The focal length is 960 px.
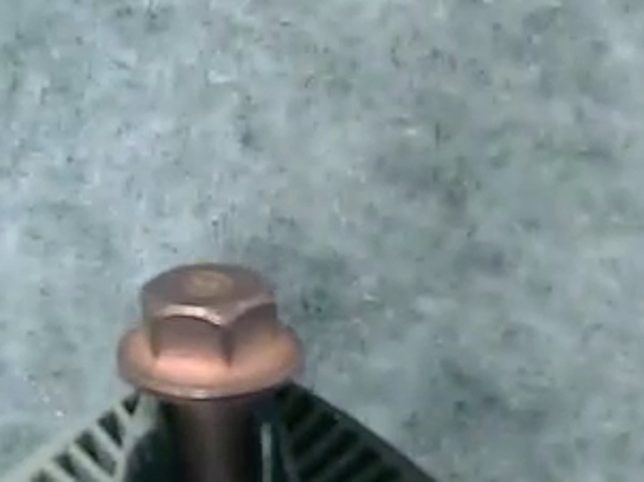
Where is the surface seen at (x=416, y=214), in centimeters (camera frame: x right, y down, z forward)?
(1.6, -0.5, 16.8)

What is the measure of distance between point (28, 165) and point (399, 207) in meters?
0.062

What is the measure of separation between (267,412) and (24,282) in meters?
0.054

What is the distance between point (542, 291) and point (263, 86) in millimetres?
60

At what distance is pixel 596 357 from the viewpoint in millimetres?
171

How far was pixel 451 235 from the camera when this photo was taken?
16.8 cm

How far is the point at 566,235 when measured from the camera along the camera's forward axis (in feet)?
0.569

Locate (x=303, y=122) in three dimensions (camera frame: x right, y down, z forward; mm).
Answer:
(-3, -20, 166)

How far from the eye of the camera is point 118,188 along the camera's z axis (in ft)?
0.513

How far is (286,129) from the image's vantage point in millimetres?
165

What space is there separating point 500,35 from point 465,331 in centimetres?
5.5

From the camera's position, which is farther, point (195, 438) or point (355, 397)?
point (355, 397)

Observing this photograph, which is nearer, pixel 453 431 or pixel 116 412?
pixel 116 412

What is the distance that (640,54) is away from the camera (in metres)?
0.184

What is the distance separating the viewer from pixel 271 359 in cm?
11.6

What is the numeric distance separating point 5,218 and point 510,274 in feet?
0.281

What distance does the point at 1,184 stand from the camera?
15.2 cm

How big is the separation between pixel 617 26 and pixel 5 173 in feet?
0.373

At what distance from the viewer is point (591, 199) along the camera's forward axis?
0.176 meters

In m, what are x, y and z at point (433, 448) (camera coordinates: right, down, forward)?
(0.019, 0.035, 0.160)
